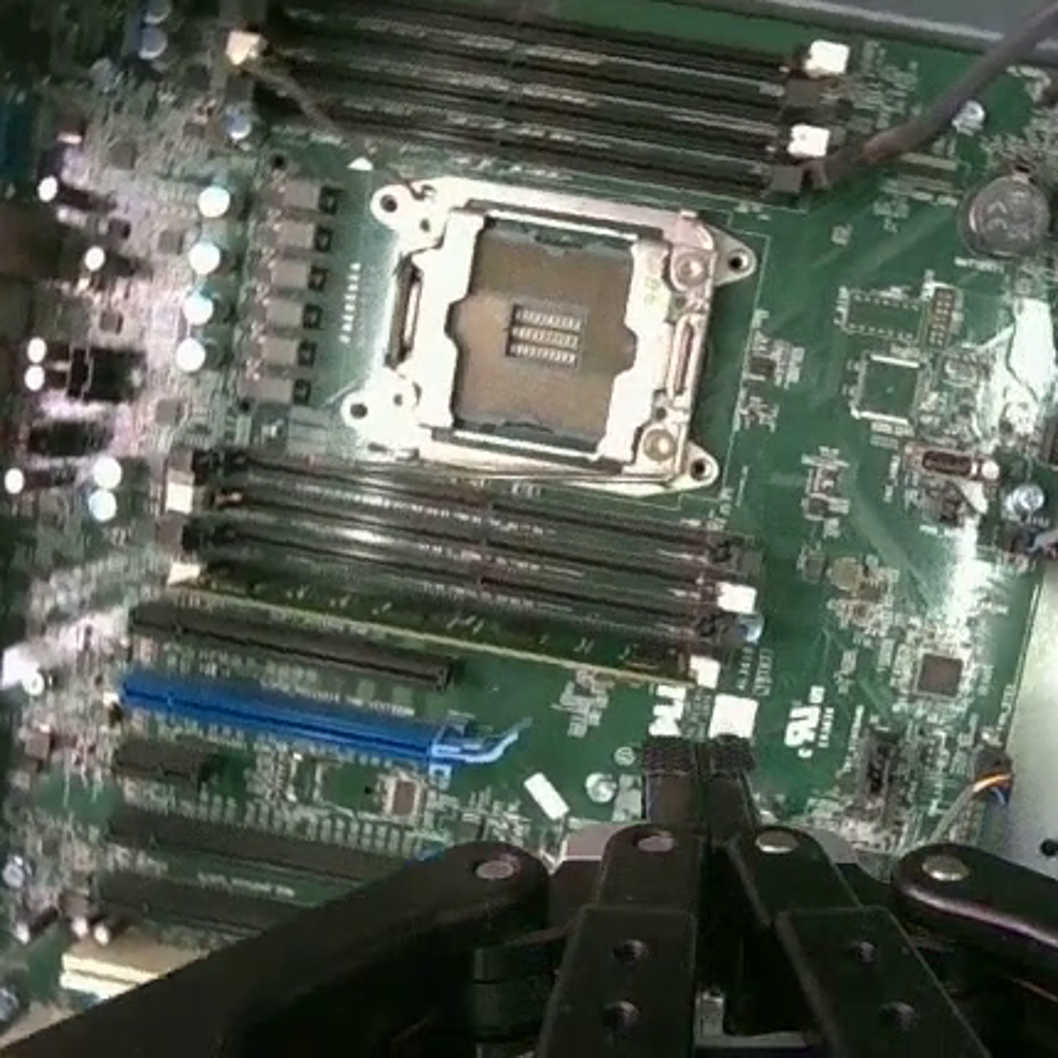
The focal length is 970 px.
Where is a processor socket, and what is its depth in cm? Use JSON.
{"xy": [551, 311], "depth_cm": 26.2}
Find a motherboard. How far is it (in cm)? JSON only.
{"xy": [469, 415], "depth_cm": 26.5}
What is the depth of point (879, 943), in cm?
8.5
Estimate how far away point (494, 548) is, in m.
0.266
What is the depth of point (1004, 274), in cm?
25.9
